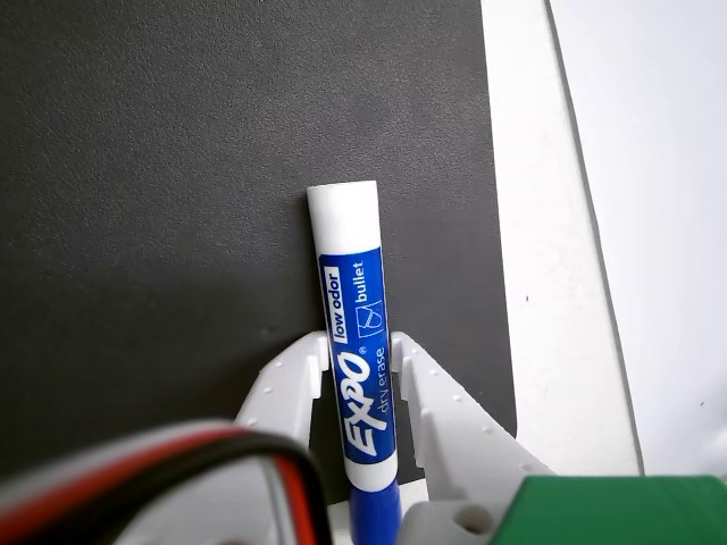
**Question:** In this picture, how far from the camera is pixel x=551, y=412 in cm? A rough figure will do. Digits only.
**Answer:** 19

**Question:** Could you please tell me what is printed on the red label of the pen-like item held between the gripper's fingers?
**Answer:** The label is actually blue rather than red, and it reads "EXPO", "low odor", "bullet" and "dry erase".

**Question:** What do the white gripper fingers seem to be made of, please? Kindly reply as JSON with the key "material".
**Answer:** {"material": "plastic"}

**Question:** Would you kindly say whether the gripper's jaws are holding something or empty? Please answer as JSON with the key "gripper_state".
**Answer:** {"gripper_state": "holding something"}

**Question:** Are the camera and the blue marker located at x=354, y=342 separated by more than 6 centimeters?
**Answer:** Yes

